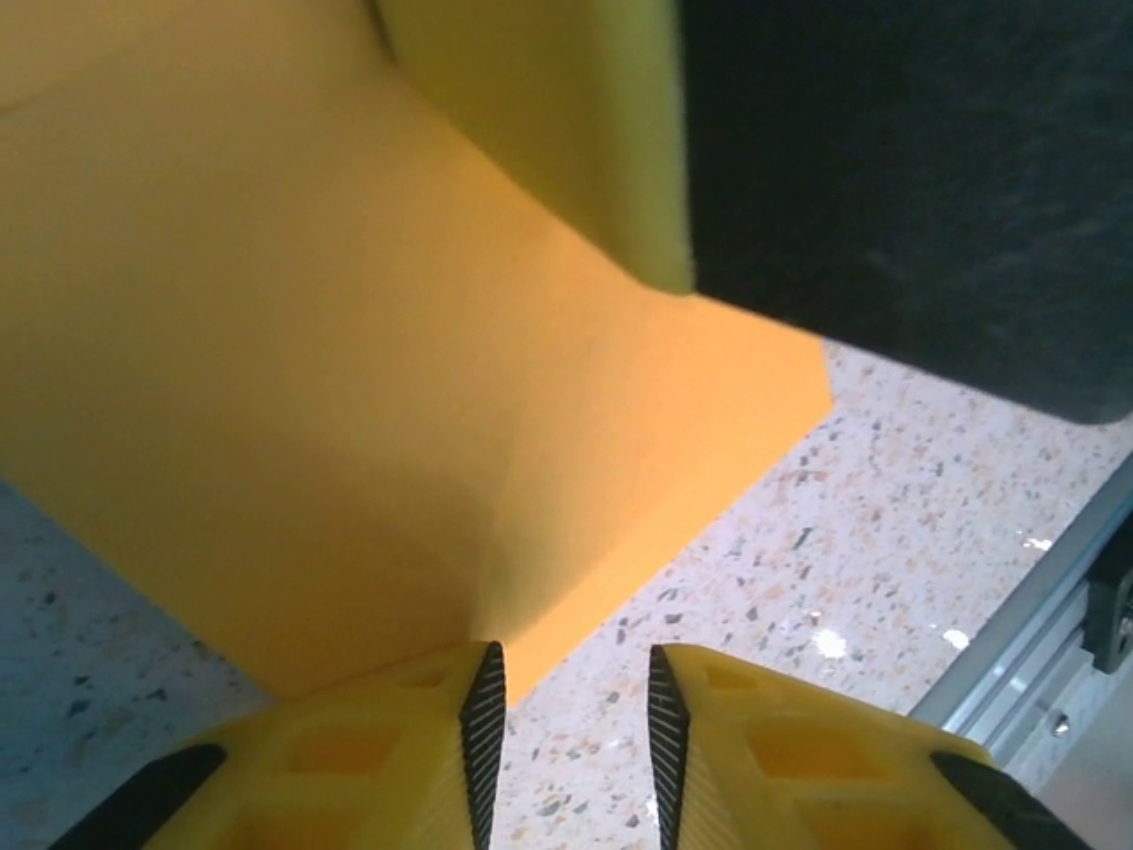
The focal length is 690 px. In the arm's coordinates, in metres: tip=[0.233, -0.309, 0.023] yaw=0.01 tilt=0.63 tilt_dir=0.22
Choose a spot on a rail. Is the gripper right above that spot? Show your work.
Rail: pixel (1063, 585)
Spot straight below the gripper: (529, 632)
Error right in the image ~ 0.217 m
Error up in the image ~ -0.073 m, after correcting for the viewing angle (in raw pixels, the point is above the landing spot)
Image right, in the arm's axes = (cos(yaw), sin(yaw)) = (cos(0.01), sin(0.01)) = (1.000, 0.010)
Image up, in the arm's axes = (-sin(yaw), cos(yaw)) = (-0.010, 1.000)
Move = error right * image right + error up * image up = 0.217 * (1.000, 0.010) + (-0.073) * (-0.010, 1.000) = (0.218, -0.071) m
New position = tip + move = (0.233, -0.309) + (0.218, -0.071) = (0.451, -0.380) m
Length of the move = sqrt(0.218**2 + (-0.071)**2) = 0.229 m
Lined up (within 0.02 m)? 0.229 >= 0.02, so no
